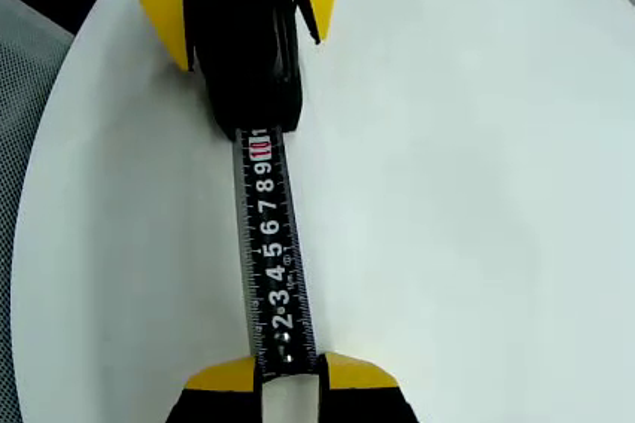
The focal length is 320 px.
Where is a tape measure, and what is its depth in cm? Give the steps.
Pixel: (275, 280)
Endpoints: (241, 256), (299, 248)
Size in pixels = √((299 − 241)² + (256 − 248)²) = 59 px
Actual size ≈ 2.3 cm
Depth = focal length × actual size ÷ size in pixels = 320 × 2.3 ÷ 59 = 12.5 cm
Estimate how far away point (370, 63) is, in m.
0.18
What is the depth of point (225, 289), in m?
0.14
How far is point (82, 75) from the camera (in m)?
0.20
